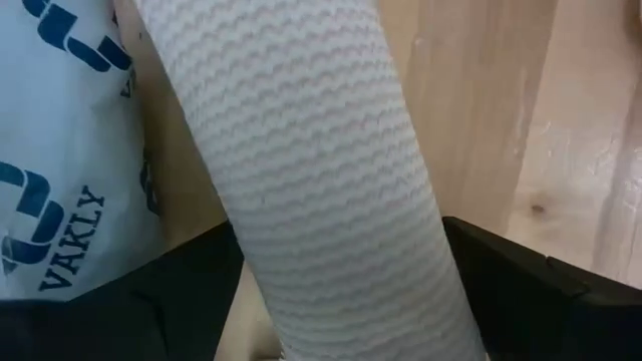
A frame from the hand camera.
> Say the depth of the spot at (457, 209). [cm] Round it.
around 11 cm
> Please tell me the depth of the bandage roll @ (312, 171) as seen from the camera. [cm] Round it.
around 6 cm
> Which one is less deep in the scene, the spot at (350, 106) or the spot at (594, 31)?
the spot at (350, 106)
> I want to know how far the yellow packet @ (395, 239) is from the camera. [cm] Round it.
no yellow packet in view
